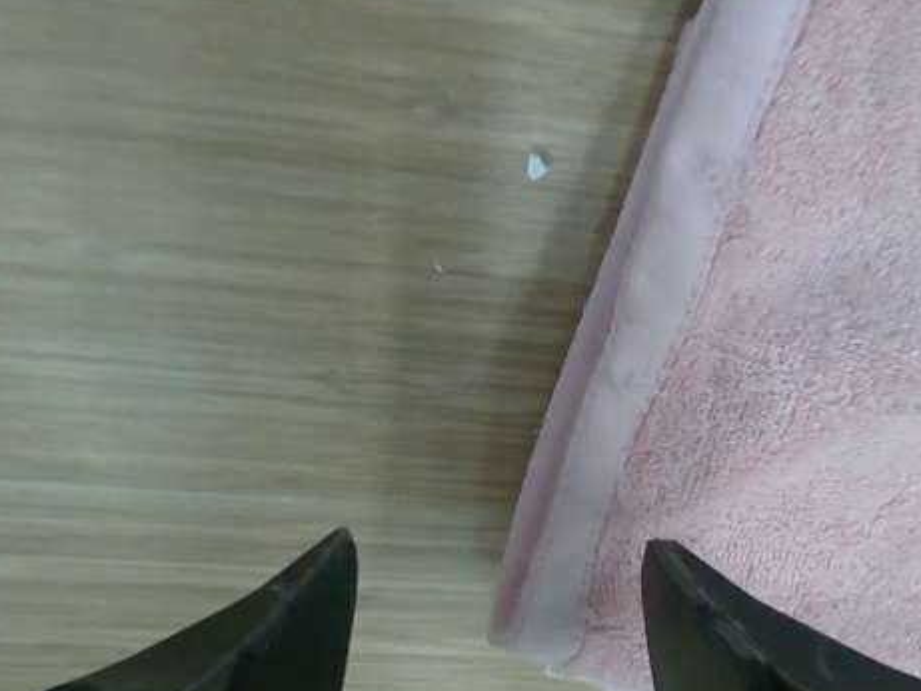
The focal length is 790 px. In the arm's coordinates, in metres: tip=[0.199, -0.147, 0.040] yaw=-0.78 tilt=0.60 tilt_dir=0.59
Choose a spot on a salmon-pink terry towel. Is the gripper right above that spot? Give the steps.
Salmon-pink terry towel: pixel (862, 376)
Where the gripper would land: (489, 504)
Offset right in the picture: about 0.086 m
Offset up in the picture: about 0.029 m
Picture right, in the arm's axes = (cos(yaw), sin(yaw)) = (cos(-0.78), sin(-0.78)) = (0.711, -0.703)
Picture up, in the arm's axes = (-sin(yaw), cos(yaw)) = (0.703, 0.711)
Move = offset right * picture right + offset up * picture up = 0.086 * (0.711, -0.703) + 0.029 * (0.703, 0.711) = (0.082, -0.040) m
Goal = tip + move = (0.199, -0.147) + (0.082, -0.040) = (0.281, -0.187) m
Distance to move = sqrt(0.082^2 + (-0.040)^2) = 0.091 m
Lined up (within 0.02 m)? 0.091 >= 0.02, so no
